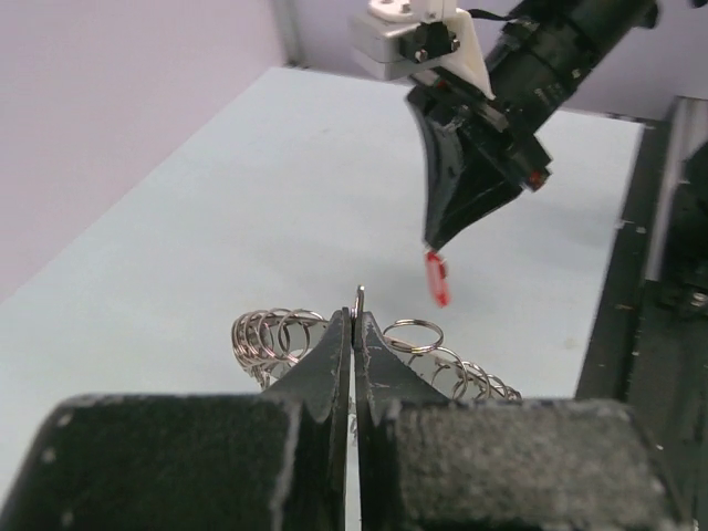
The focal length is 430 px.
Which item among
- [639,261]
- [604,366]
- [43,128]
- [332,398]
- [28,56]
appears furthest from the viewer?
[43,128]

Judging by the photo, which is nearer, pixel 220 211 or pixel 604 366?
pixel 604 366

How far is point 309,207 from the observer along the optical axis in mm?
631

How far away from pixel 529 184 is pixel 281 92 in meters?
0.678

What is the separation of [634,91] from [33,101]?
87.8cm

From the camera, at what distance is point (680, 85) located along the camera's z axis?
25.75 inches

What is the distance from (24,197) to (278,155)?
361 millimetres

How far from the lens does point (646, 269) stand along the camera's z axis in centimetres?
48.4

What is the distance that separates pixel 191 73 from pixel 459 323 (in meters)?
0.637

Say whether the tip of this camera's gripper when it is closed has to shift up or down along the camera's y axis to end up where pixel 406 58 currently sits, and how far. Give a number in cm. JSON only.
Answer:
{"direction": "up", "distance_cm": 12.7}

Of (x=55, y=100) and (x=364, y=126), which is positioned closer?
(x=55, y=100)

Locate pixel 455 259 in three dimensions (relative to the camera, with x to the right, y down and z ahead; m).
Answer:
(0.120, -0.012, 0.534)

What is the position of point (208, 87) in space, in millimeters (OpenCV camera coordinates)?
(-277, -336, 798)

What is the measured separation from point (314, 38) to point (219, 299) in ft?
2.075

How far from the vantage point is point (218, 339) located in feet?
1.685

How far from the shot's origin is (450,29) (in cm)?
21.8

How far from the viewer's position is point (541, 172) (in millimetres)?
291

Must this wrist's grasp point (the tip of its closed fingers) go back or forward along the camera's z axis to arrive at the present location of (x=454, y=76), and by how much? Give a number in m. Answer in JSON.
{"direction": "forward", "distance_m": 0.096}

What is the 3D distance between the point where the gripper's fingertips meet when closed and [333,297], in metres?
0.370

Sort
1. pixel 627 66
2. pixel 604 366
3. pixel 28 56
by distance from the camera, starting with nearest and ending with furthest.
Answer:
pixel 604 366
pixel 28 56
pixel 627 66

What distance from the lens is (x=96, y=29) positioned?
59.8 centimetres

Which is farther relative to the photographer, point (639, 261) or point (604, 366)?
point (639, 261)

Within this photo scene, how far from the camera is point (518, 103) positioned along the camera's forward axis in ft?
0.849

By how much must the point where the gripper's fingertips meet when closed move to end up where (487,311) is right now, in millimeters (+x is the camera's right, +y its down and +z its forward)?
(147, 30, 335)

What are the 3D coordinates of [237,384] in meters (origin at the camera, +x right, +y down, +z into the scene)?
(-0.133, 0.127, 0.474)

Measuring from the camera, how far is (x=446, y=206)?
1.018ft

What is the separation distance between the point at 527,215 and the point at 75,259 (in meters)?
0.642
